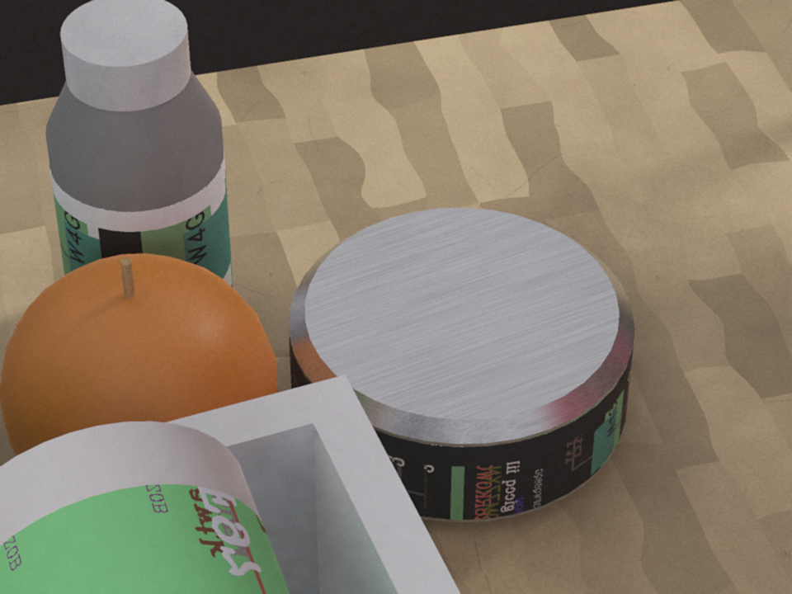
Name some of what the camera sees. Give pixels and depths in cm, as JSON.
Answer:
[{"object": "bottle", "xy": [136, 142], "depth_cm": 50.5}]

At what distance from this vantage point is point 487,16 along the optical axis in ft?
2.83

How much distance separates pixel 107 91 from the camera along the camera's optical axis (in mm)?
498

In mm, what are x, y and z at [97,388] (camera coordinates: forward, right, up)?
(473, -67, -21)

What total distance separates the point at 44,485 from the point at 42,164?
0.847ft

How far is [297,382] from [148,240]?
0.166ft

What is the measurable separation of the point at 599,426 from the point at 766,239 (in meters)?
0.11

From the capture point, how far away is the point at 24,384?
48.3 cm

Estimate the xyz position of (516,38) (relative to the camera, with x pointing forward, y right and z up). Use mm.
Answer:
(665, 38, 81)

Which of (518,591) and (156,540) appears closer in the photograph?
(156,540)

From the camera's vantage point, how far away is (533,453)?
497mm

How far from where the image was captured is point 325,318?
517 mm

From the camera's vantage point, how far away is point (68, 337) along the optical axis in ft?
1.57

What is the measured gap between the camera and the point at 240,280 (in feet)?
1.90

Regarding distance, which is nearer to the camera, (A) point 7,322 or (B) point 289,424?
(B) point 289,424

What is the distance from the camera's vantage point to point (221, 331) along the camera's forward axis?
0.48 m

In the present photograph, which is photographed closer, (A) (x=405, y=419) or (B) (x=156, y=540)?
(B) (x=156, y=540)

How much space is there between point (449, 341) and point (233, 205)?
0.12m
